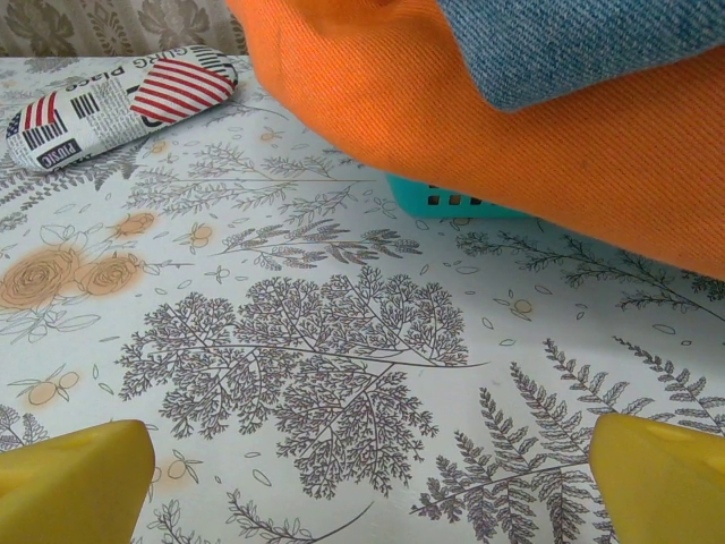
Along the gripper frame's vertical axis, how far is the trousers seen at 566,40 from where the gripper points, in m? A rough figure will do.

0.08 up

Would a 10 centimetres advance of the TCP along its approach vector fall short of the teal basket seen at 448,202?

yes

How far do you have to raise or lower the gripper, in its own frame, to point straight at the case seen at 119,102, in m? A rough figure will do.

0.05 up

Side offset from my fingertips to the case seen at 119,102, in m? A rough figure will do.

0.17 left

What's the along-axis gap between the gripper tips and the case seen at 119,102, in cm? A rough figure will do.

25

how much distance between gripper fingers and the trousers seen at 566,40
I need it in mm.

89

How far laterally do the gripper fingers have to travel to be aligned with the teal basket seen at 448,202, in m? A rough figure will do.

0.04 right

